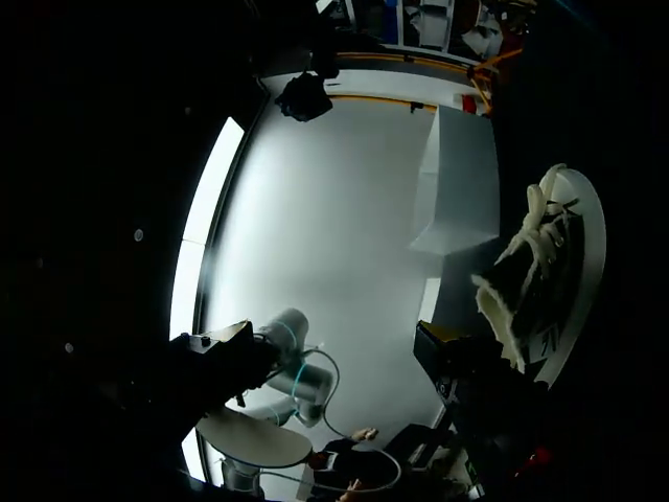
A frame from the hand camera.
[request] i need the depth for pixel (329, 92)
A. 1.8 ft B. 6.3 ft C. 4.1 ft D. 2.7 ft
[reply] B
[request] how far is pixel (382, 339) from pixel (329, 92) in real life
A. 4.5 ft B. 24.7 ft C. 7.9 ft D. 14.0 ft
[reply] C
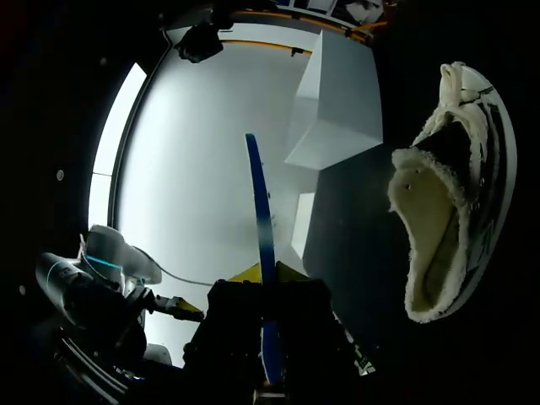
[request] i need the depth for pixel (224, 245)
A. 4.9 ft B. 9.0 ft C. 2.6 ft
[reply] A
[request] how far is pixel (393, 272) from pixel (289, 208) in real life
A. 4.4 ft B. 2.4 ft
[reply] A
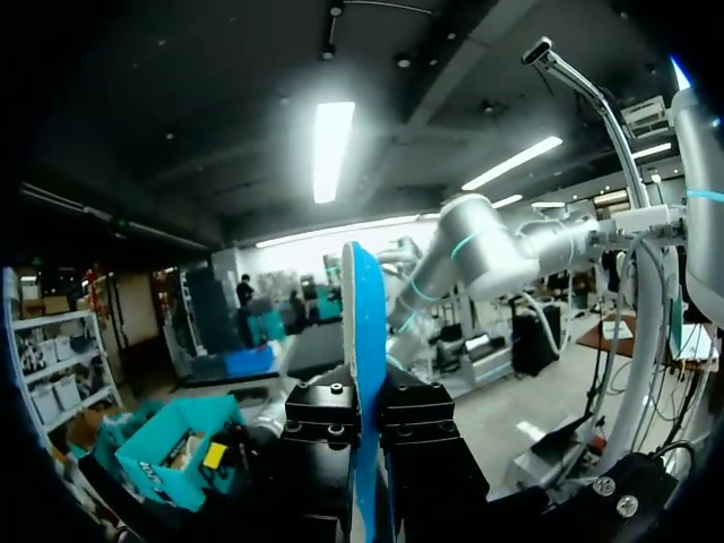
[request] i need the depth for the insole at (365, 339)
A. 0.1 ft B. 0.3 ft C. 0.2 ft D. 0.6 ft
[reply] B
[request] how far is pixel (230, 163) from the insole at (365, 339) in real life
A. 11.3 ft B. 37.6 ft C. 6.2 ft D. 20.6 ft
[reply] A
